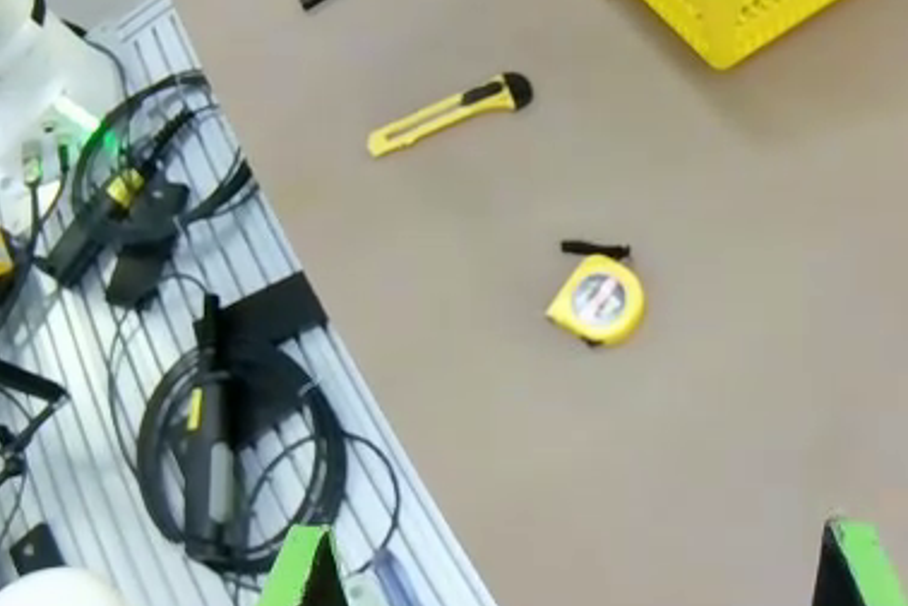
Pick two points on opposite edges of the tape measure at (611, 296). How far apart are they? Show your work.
True size ≈ 5.9 cm
Edge pixels: (566, 286), (645, 304)
Apparent size = sqrt((645 - 566)^2 + (304 - 286)^2) = 81 px
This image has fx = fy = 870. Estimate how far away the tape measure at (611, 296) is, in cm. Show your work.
Depth = focal length * true size / apparent size = 870 * 5.9 / 81 = 63.4 cm
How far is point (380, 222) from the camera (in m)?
0.696
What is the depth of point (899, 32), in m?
0.689
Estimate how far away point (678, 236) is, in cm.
65.2
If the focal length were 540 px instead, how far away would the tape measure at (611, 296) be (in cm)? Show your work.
Depth = focal length * true size / apparent size = 540 * 5.9 / 81 = 39.3 cm
